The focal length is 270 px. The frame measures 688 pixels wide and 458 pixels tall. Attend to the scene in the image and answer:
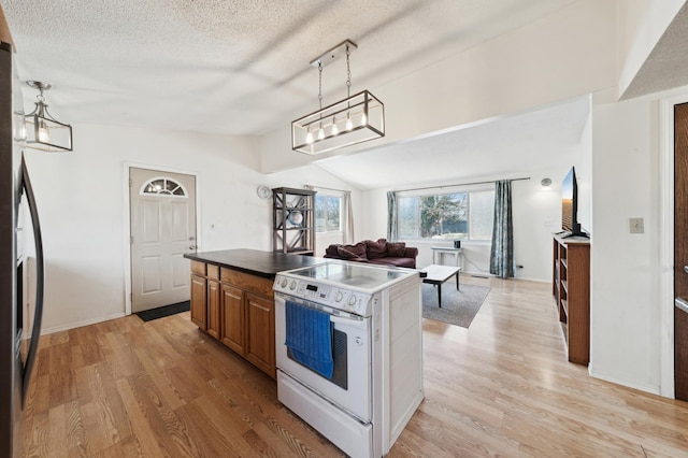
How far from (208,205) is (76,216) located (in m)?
1.51

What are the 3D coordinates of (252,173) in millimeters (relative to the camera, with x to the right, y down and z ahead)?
(-1676, -1009, 4863)

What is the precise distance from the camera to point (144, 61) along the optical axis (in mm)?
2123

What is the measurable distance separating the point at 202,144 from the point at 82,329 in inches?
113

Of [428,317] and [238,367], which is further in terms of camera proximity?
[428,317]

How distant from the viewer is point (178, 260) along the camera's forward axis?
403 centimetres

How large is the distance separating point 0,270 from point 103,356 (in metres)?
2.57

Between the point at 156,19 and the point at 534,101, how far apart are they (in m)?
2.75

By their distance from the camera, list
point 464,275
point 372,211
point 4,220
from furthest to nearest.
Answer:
1. point 372,211
2. point 464,275
3. point 4,220

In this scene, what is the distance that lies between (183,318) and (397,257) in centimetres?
377

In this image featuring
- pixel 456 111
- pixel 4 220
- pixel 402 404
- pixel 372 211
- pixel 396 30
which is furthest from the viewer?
pixel 372 211

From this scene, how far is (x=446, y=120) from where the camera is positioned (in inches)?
98.4

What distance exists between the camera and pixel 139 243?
12.0ft

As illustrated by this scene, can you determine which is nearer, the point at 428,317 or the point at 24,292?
the point at 24,292

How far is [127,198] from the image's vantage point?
3.54 meters

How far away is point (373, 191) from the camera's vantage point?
303 inches

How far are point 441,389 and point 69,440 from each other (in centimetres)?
236

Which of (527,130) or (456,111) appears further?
(527,130)

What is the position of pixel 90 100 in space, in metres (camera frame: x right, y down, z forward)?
(-2.53, -1.28, 2.67)

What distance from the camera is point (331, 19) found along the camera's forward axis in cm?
187

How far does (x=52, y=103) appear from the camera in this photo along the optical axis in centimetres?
268

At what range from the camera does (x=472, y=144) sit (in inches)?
169

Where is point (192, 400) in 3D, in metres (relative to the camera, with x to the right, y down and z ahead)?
(-1.06, 1.20, 1.87)
